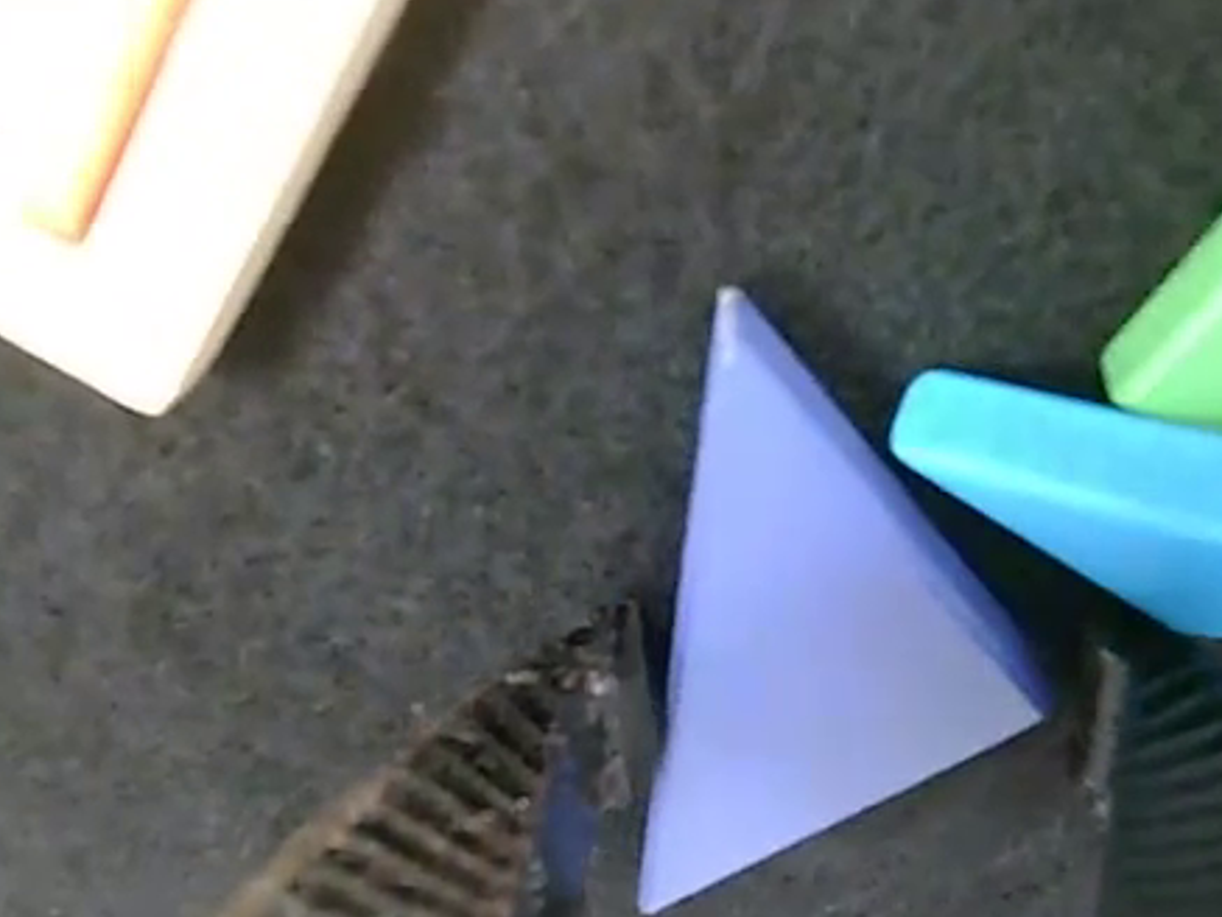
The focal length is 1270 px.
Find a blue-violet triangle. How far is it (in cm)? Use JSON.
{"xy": [801, 602], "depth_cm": 12.0}
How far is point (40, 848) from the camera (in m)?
0.147
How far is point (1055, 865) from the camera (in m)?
0.139
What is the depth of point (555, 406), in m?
0.114
